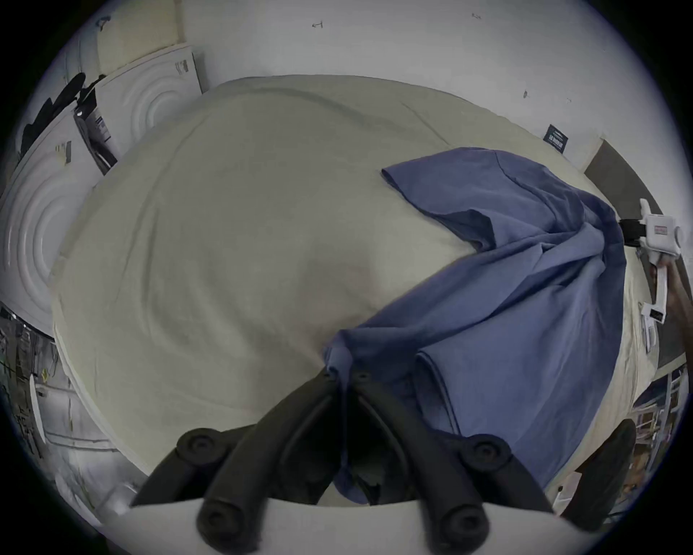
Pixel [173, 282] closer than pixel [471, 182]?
Yes

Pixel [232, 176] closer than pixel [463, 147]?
Yes

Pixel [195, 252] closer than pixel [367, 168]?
Yes

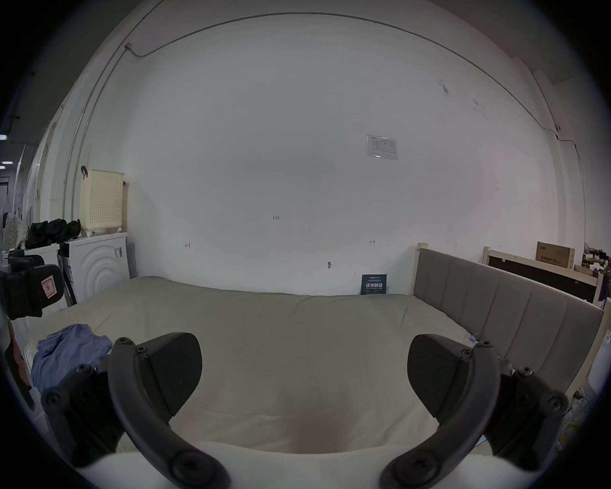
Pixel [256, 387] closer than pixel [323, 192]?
Yes

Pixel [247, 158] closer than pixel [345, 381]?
No

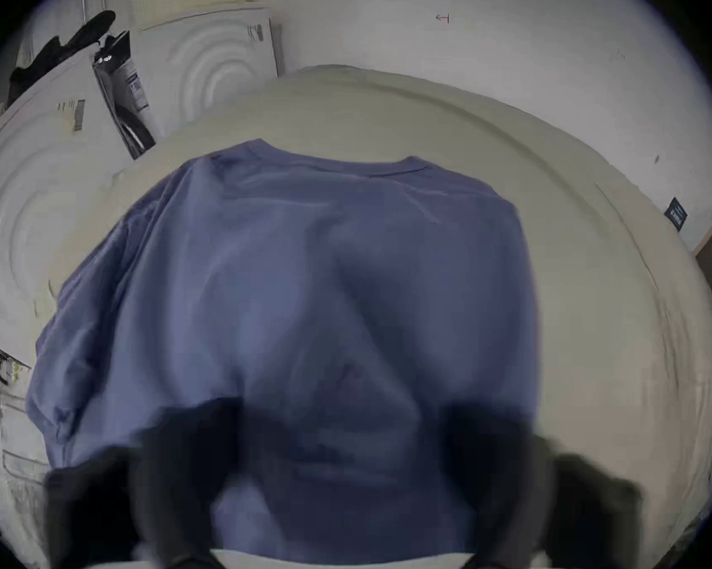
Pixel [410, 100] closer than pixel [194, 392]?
No

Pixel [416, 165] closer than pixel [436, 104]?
Yes

